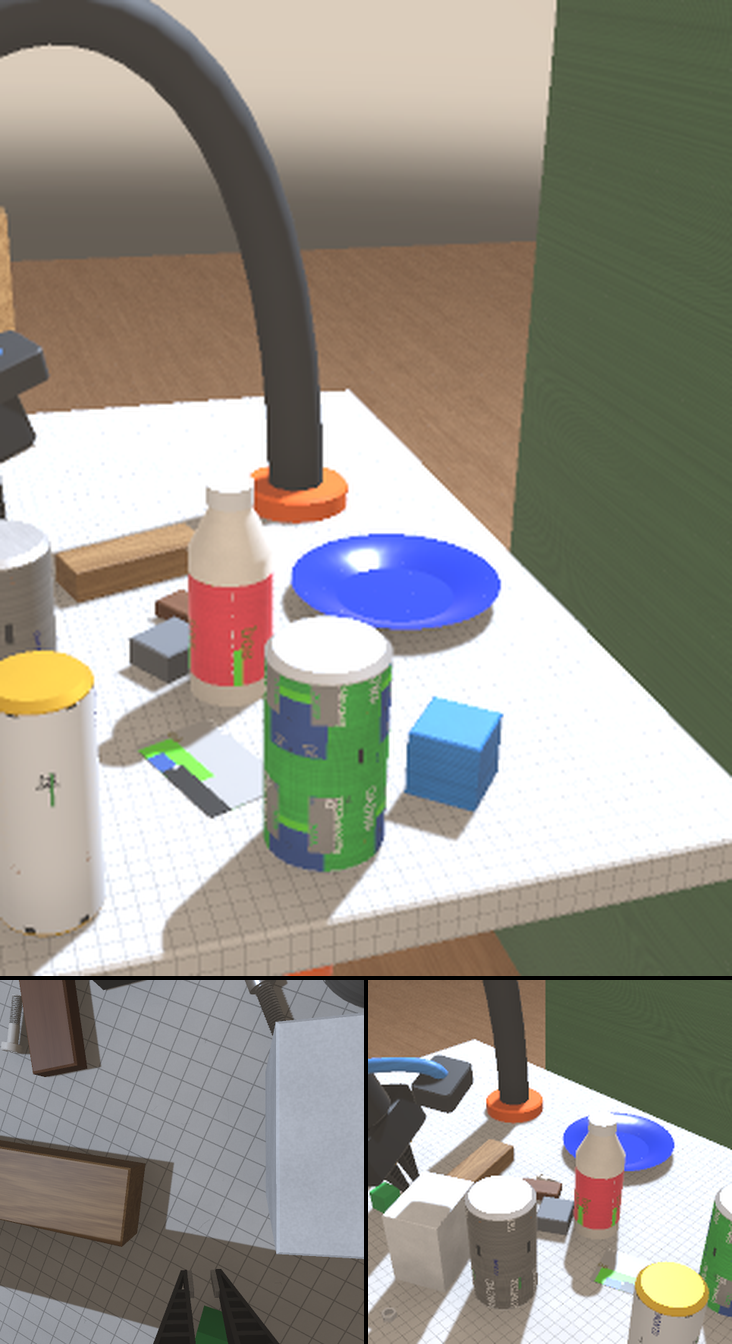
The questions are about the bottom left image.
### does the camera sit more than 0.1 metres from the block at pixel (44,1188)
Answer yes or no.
yes

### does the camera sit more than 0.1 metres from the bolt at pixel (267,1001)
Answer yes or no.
yes

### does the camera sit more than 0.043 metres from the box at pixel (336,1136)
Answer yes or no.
yes

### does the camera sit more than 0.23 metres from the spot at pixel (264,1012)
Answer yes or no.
no

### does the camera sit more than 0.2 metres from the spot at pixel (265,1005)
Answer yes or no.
no

